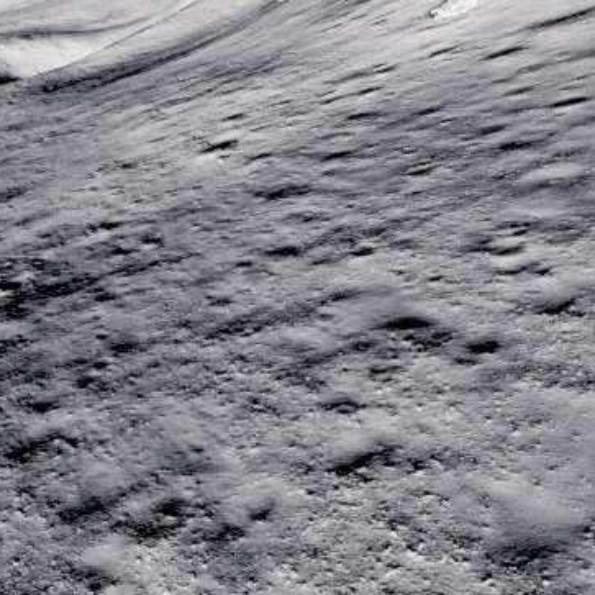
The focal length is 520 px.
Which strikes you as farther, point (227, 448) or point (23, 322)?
point (23, 322)

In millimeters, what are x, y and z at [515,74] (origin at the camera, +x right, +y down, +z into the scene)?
(6081, -6386, 15789)

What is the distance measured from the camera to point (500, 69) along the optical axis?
645 inches

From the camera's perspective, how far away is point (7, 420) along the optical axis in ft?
31.5

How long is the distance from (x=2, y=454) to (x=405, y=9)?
81.9ft

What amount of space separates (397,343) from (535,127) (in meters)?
7.63

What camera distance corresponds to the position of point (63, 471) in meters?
8.25

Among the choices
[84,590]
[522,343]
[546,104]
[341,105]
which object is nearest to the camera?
[84,590]

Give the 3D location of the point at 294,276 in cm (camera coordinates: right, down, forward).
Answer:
(-14, -47, 1122)

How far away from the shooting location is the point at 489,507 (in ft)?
21.0

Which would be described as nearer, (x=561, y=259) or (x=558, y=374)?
(x=558, y=374)

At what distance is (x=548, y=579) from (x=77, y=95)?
50.2 meters

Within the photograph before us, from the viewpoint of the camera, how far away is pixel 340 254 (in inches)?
450

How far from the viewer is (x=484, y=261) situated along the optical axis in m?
9.95

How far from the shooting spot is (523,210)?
35.4ft

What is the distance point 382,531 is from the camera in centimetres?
643

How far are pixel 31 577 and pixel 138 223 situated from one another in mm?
11026

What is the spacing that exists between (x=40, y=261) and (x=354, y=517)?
13076 mm

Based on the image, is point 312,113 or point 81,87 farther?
point 81,87

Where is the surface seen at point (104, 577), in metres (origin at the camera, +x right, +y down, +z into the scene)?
(-2.54, 3.64, 6.61)

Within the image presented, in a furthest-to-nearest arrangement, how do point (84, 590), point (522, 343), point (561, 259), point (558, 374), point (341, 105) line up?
1. point (341, 105)
2. point (561, 259)
3. point (522, 343)
4. point (558, 374)
5. point (84, 590)

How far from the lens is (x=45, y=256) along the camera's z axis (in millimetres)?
15767

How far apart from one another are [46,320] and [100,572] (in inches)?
294
